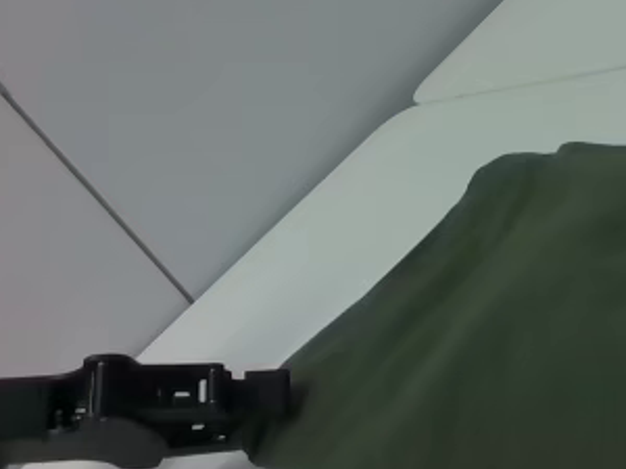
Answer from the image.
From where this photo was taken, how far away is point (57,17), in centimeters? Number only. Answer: 83.0
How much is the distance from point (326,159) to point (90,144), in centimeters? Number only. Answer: 17.1
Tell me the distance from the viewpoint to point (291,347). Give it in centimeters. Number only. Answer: 69.2
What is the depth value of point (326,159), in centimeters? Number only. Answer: 92.0
